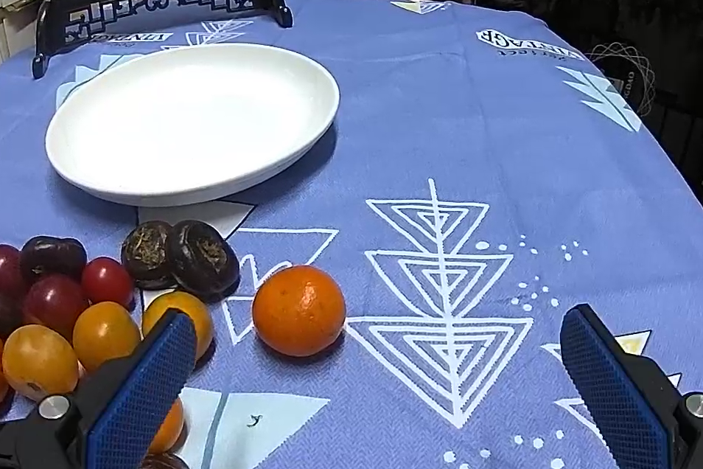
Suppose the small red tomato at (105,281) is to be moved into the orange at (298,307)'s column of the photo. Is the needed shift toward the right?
Yes.
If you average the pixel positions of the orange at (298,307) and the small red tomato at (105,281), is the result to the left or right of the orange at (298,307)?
Left.
